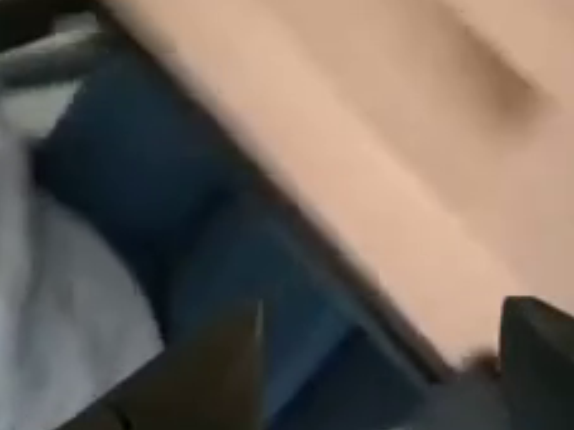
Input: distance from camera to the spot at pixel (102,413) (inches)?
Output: 2.8 inches
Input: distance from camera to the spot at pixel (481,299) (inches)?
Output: 9.6 inches
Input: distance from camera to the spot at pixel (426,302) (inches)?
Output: 10.2 inches
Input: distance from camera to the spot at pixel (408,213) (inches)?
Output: 9.8 inches
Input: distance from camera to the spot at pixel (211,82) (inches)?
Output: 11.2 inches
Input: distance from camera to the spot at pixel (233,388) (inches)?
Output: 3.2 inches
